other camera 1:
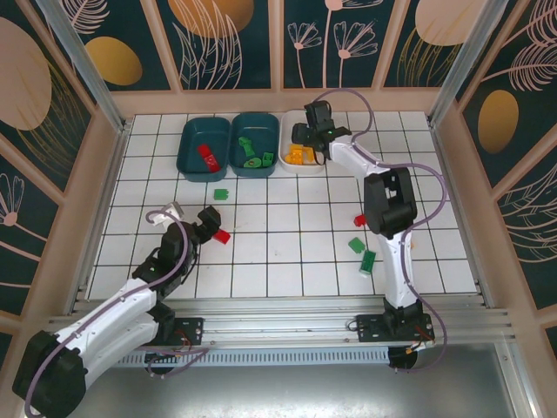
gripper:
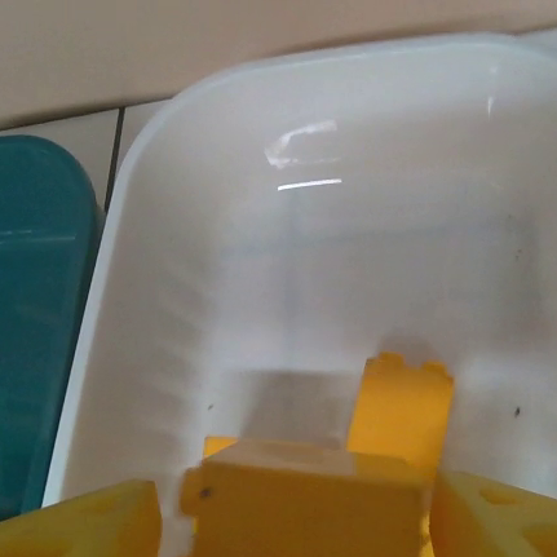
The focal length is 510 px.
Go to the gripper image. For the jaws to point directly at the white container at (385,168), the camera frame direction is up.
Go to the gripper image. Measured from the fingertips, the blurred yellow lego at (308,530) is 0.015 m away.
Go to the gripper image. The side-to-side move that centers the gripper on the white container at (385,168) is 0.043 m to the right.
